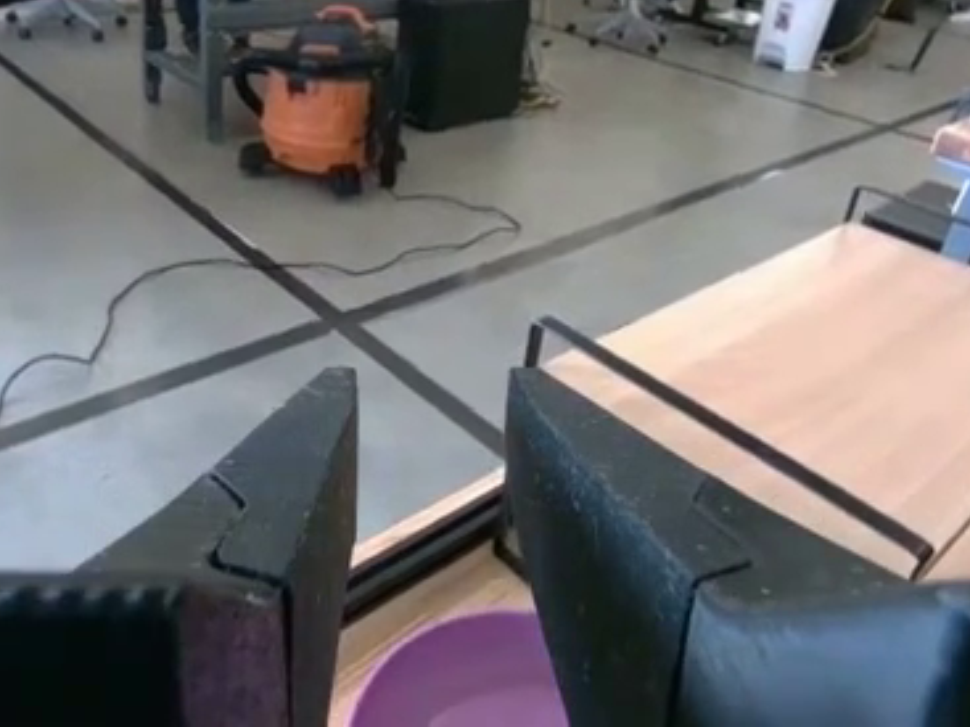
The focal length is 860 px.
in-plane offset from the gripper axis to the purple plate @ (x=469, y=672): 4.5 cm right; 30.9 cm down
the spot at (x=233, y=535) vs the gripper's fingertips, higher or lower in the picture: lower
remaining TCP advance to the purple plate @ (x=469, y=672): 25.7 cm
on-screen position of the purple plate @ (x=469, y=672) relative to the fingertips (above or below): below
